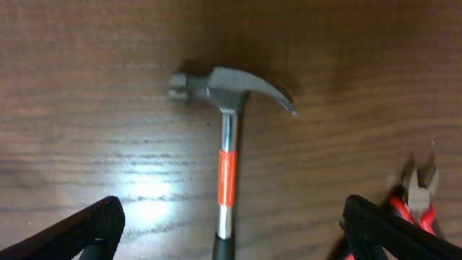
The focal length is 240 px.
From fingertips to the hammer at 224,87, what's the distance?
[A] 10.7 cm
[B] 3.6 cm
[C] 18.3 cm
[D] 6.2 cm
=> [D]
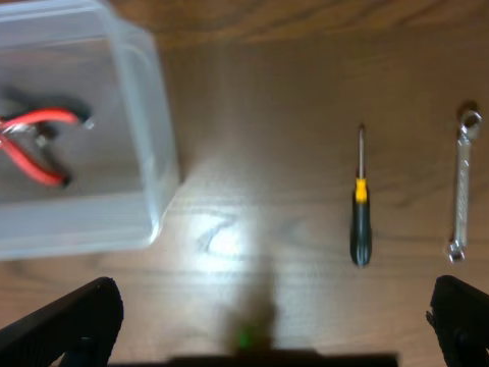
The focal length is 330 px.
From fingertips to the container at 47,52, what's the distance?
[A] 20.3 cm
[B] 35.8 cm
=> [B]
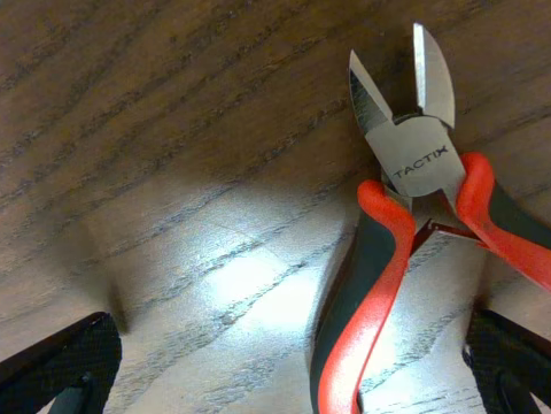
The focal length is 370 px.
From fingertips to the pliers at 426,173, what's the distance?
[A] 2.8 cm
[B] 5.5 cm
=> [B]
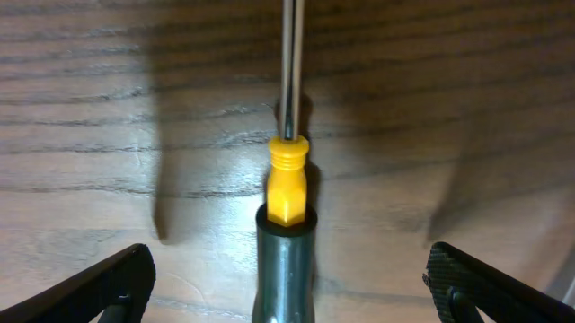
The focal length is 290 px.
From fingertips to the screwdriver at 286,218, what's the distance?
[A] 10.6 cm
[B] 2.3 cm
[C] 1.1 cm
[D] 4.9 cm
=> [B]
